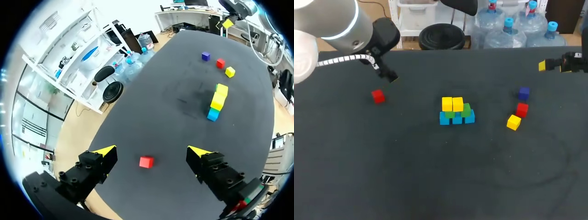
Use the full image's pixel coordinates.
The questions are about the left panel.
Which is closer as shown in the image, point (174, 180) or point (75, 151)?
point (174, 180)

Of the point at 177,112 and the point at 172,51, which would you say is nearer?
the point at 177,112

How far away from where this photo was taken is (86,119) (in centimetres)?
171.5

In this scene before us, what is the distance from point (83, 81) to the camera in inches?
42.41

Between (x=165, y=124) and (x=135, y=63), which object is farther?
(x=135, y=63)

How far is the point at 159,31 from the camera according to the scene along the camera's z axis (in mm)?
2123

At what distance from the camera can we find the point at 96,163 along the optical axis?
0.201 feet

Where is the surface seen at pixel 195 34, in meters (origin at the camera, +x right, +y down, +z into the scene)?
(0.314, -0.554, 0.469)

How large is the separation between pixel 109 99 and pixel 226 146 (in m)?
1.152

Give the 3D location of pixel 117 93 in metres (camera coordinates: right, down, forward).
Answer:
(-0.393, -0.214, 1.069)

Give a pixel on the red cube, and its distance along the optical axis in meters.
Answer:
[147, 162], 0.249 meters

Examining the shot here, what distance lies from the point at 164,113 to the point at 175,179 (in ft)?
0.721

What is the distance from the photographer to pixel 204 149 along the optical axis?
232mm

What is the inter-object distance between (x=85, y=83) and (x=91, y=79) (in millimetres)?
111

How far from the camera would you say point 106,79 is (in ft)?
3.808

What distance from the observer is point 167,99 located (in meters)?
0.340

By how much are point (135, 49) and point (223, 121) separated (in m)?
1.963

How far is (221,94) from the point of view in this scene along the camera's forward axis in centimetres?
19.0
